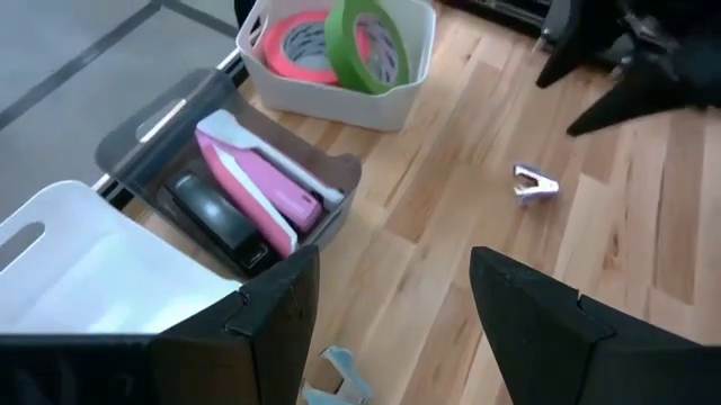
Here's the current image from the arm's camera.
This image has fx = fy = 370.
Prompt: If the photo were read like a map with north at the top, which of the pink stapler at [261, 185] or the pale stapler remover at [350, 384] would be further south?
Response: the pale stapler remover

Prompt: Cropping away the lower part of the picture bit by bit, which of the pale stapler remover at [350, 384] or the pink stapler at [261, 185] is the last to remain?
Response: the pink stapler

